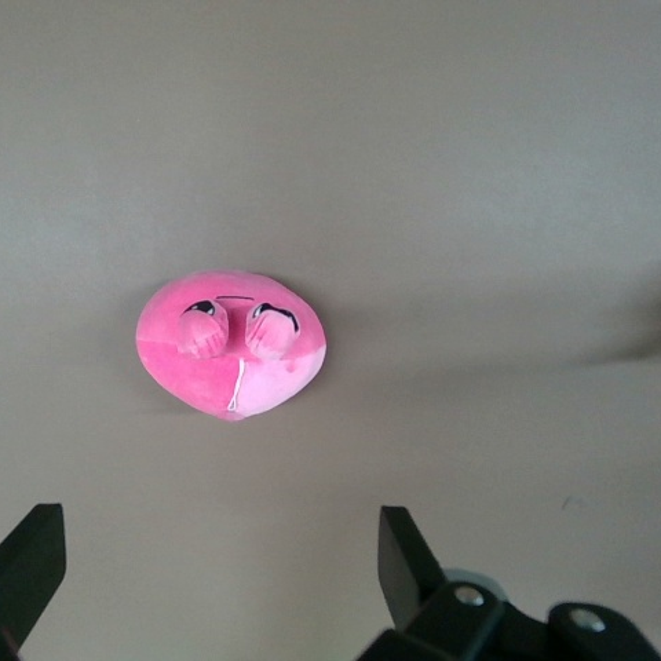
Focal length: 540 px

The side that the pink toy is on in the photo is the left.
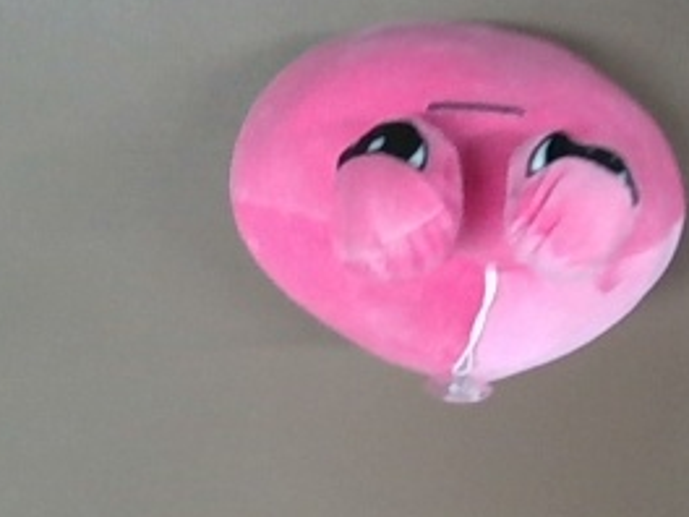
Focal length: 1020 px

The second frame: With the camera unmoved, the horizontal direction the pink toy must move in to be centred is left.
